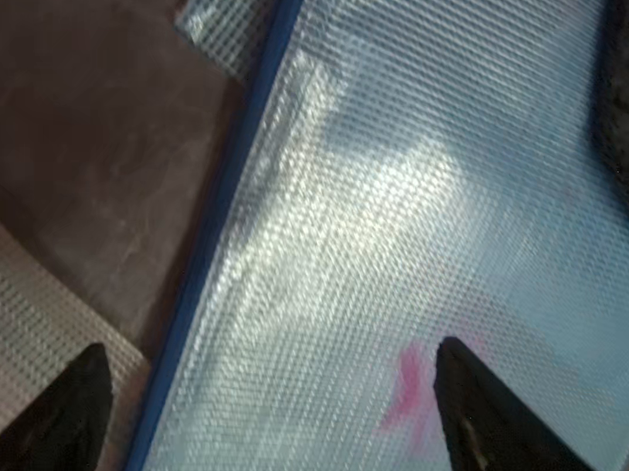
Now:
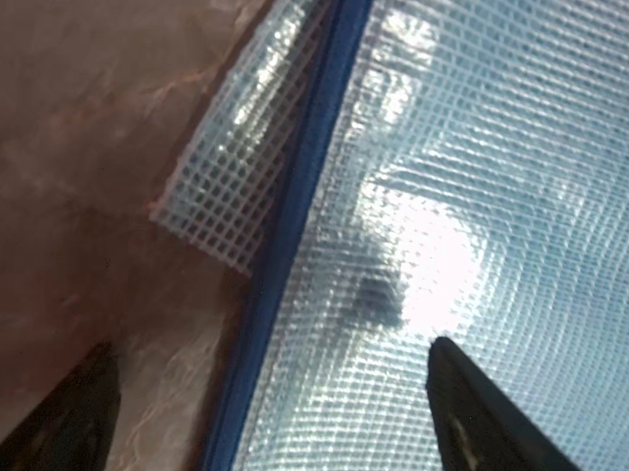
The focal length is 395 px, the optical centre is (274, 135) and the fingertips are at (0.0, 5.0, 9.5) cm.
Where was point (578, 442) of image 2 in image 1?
[487, 267]
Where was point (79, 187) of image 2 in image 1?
out of view
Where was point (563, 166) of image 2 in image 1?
[484, 33]
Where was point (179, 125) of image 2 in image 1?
out of view
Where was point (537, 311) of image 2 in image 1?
[461, 148]
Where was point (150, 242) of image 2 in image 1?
[171, 46]
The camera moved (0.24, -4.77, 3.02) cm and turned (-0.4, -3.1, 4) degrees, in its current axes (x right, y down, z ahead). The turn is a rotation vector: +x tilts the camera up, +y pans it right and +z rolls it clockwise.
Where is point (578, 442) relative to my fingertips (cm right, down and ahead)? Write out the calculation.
In image 1: (487, 267)
Lens distortion: small
Corrected for the turn = (487, 267) rotated by (0.4, 3.1, -4) degrees = (524, 252)
Shift in y = 252 - 442 = -190 px
Pixels from centre = 252 - 135 = 117 px
Depth = (focal length * move down - pixels from centre * move ahead) / shift = (395 * (-4.77) - 117 * 3.02) / (-190) = (-1884.15 - 353.34) / (-190) = -2237.49 / (-190) = 11.8 cm
Right of the camera: about 9.2 cm
Down from the camera: about 8.6 cm
Offset = (right, down, depth) - fingertips = (9.2, 8.6, 11.8) - (0.0, 5.0, 9.5) = (9.2, 3.6, 2.3) cm
Between the fingers? no
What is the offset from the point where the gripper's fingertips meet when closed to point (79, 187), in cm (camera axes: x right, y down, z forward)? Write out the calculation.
In image 1: out of view, so can't triangulate
Depth: about 8.8 cm
Right of the camera = (x - centre x) * depth / focal length = (79 - 274) * 8.8 / 395 = -4.3 cm
Down from the camera = (y - centre y) * depth / focal length = (187 - 135) * 8.8 / 395 = 1.2 cm
Offset = (right, down, depth) - fingertips = (-4.3, 1.2, 8.8) - (0.0, 5.0, 9.5) = (-4.3, -3.8, -0.7) cm
Between the fingers? no
